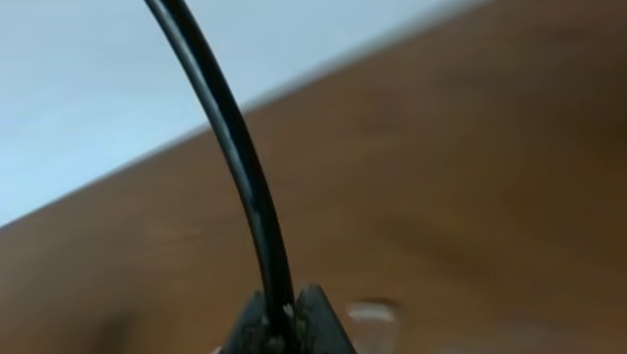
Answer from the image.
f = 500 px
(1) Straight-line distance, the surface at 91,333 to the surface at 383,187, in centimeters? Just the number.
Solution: 37.1
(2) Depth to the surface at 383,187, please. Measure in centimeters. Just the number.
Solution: 45.2
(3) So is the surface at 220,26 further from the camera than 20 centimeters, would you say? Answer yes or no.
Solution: Yes
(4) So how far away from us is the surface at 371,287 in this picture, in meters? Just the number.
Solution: 0.421
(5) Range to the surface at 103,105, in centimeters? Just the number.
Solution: 55.7
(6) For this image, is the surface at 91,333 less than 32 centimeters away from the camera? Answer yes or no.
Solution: No
